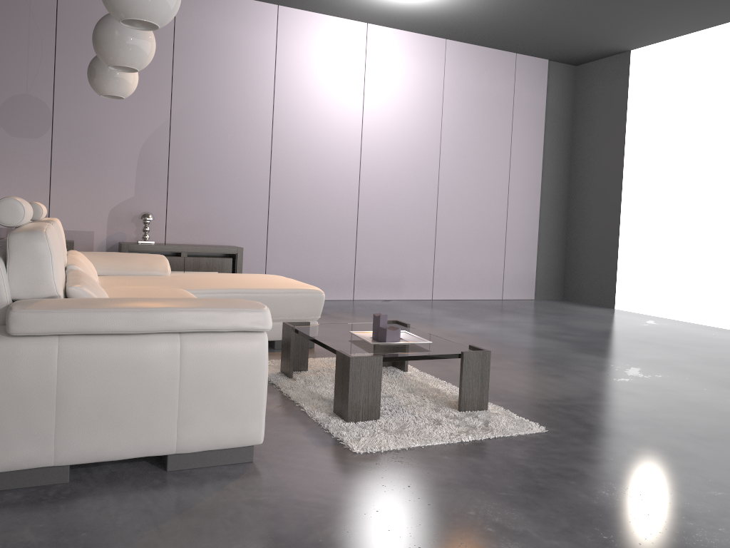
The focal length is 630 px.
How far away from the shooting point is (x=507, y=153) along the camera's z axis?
7.67m

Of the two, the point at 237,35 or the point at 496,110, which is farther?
the point at 496,110

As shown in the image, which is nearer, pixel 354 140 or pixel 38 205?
pixel 38 205

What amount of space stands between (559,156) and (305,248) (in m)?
3.60

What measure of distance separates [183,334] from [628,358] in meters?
3.38

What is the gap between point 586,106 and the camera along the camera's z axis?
26.0 ft

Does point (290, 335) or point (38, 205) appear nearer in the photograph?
point (290, 335)

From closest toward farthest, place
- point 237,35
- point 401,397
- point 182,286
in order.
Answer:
1. point 401,397
2. point 182,286
3. point 237,35

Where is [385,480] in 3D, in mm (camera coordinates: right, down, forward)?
(66, 769, 2045)

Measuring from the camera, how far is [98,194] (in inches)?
227

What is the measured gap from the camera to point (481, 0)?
19.6ft

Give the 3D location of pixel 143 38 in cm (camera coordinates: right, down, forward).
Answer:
(-111, -102, 317)

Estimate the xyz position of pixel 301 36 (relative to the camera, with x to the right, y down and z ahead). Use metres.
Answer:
(-0.66, -2.13, 6.50)

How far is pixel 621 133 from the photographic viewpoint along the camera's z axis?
7381 millimetres

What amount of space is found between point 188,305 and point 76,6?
15.4 feet

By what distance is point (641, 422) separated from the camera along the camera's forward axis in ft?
9.35

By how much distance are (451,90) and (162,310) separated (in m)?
5.91

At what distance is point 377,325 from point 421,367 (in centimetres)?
83

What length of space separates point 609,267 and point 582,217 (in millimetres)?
754

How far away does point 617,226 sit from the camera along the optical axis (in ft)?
24.3

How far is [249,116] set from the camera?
6.32m

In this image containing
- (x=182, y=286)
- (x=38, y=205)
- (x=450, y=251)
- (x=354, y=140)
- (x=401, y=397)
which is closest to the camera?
(x=401, y=397)

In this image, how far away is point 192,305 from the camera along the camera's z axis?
2.04 metres
